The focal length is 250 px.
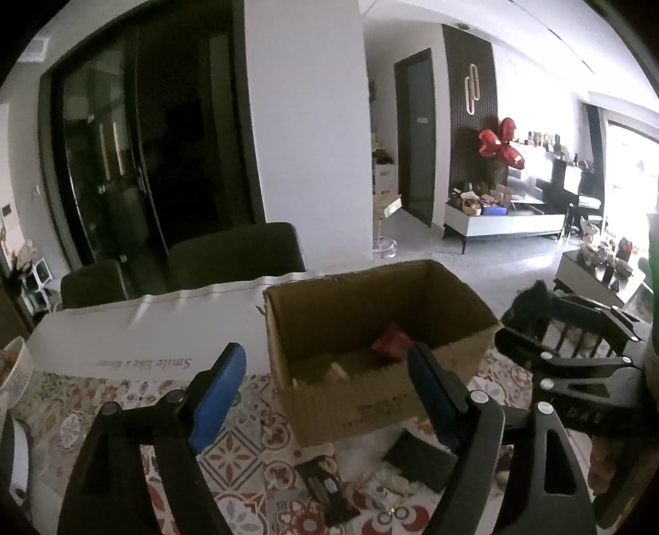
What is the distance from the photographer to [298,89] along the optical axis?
976 mm

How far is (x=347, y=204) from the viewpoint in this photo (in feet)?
4.46

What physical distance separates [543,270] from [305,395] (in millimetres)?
2729

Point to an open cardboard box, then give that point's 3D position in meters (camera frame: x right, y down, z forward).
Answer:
(370, 407), at (0.044, 0.128, 0.228)

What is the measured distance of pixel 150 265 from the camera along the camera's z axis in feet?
4.57

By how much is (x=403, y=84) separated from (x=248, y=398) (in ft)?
11.81

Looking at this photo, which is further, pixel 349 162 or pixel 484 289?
pixel 484 289

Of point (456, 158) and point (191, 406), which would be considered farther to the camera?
point (456, 158)

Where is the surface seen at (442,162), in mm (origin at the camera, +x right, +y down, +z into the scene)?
(1173, -1192, 2177)

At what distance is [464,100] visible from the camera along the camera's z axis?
167.4 cm

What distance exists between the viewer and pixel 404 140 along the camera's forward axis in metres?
2.92

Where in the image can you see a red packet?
(393,343)

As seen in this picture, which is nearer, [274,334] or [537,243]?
[274,334]

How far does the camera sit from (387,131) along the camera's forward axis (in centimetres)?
313.8

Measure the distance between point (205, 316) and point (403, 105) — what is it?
3413 mm

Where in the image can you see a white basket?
[16,366]

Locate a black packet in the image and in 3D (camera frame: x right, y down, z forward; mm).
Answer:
(325, 485), at (-1, 230, 214)

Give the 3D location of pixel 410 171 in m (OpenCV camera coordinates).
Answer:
(1.124, -1.445, 3.023)

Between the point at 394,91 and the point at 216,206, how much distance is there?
284.4 cm

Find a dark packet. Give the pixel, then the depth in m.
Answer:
(420, 456), 0.229 m

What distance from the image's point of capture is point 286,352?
357 millimetres

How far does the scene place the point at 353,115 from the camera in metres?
1.10
